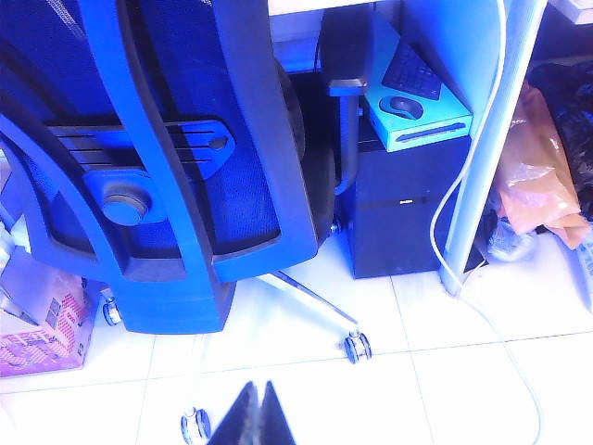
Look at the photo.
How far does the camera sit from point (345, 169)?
757 mm

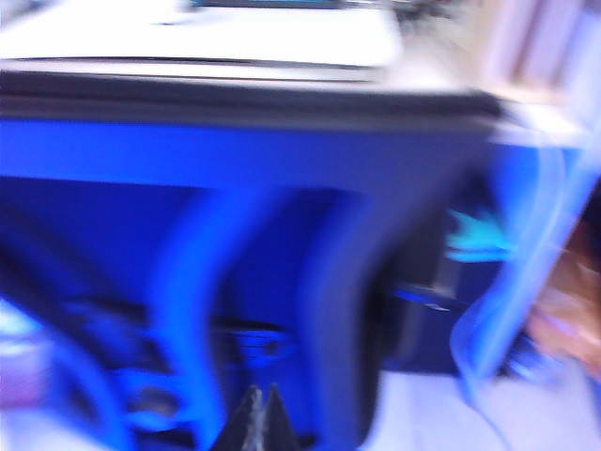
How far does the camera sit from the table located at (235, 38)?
799 mm

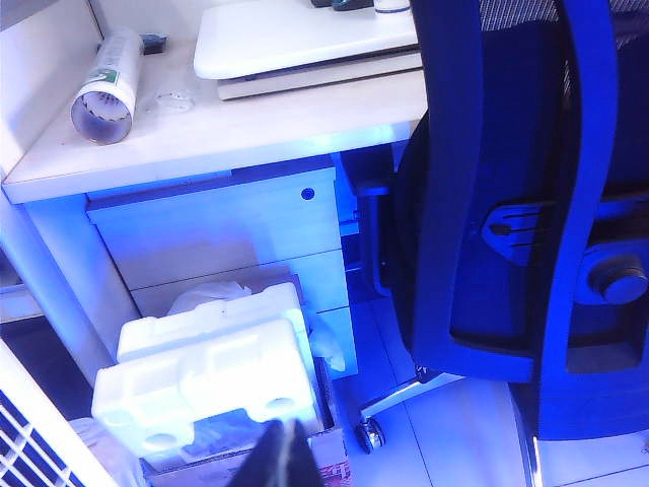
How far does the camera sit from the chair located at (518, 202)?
485 mm

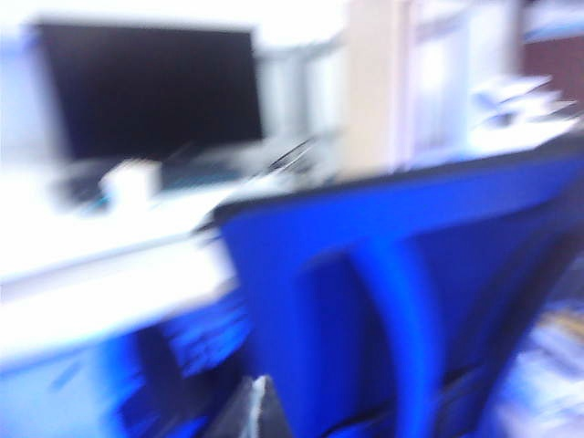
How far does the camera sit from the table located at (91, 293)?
652 mm

